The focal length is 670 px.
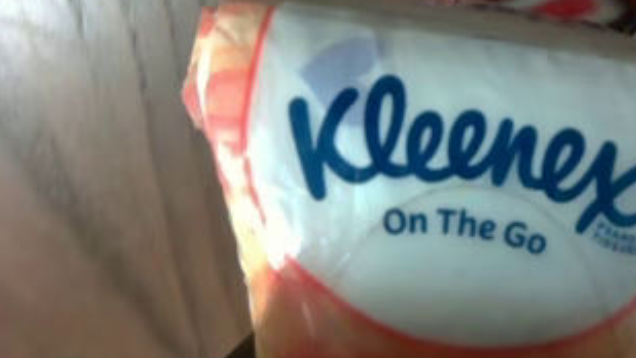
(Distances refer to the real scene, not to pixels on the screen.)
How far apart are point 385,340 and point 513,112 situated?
0.024m

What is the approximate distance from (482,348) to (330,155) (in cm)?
2.2

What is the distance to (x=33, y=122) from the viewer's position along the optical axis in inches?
6.39

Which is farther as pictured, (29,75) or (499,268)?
(29,75)

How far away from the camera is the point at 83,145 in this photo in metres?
0.163

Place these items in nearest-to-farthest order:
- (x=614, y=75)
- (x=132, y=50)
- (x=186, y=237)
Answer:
1. (x=614, y=75)
2. (x=132, y=50)
3. (x=186, y=237)

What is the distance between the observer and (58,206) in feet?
0.565

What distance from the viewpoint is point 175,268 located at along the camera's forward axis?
0.573ft

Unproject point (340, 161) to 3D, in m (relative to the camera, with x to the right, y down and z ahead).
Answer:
(0.002, -0.002, 0.059)

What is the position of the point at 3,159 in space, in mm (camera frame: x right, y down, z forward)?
(-72, -5, 168)

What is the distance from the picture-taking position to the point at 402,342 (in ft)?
0.203

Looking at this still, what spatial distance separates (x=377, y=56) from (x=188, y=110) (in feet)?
0.342

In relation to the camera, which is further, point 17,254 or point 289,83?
point 17,254

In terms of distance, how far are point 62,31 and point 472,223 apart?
0.121 metres

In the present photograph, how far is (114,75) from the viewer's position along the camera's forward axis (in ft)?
0.503

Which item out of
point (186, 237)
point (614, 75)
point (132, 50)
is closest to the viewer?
point (614, 75)

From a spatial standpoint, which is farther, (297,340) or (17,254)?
(17,254)

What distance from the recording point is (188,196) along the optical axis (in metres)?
0.164

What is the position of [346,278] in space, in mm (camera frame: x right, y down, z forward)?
(3, 9, 62)

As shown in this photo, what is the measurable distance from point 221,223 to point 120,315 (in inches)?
1.60

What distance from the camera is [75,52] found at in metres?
0.152

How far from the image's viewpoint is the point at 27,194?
17.2 cm
